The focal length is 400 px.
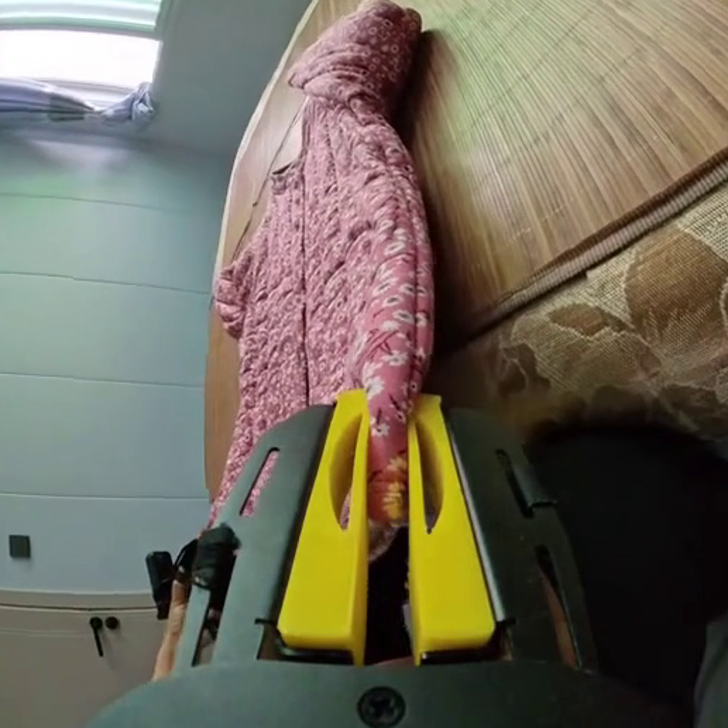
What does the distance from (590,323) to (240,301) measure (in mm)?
694

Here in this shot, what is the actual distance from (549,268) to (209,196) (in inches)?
95.75

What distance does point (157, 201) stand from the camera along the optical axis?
203.8 centimetres

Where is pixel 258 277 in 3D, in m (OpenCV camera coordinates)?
(-0.197, -0.164, 0.730)

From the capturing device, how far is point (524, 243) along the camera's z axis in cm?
24.4

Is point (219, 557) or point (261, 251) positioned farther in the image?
point (261, 251)

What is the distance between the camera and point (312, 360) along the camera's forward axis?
1.508ft

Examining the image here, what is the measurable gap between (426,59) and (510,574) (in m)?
0.503

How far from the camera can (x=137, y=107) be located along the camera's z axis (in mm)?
1914

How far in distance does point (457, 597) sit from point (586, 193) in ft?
0.765

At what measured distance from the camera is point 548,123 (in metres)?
0.229

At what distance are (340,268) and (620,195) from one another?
0.952ft

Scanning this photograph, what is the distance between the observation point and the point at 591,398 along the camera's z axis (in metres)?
0.211

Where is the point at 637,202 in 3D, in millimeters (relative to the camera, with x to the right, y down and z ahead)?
(144, -92, 176)

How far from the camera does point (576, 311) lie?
0.689 feet

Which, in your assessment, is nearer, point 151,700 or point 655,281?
point 151,700

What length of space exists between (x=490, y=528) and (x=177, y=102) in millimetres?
2715

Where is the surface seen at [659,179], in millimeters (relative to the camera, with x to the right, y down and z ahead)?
(152, -103, 163)

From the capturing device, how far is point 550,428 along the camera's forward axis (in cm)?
23.5

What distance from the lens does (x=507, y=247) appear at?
256mm

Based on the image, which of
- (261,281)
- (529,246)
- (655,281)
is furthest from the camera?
(261,281)

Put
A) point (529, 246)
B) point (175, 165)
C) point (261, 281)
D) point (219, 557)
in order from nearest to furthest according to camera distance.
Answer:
1. point (219, 557)
2. point (529, 246)
3. point (261, 281)
4. point (175, 165)

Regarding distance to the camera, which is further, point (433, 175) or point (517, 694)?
point (433, 175)
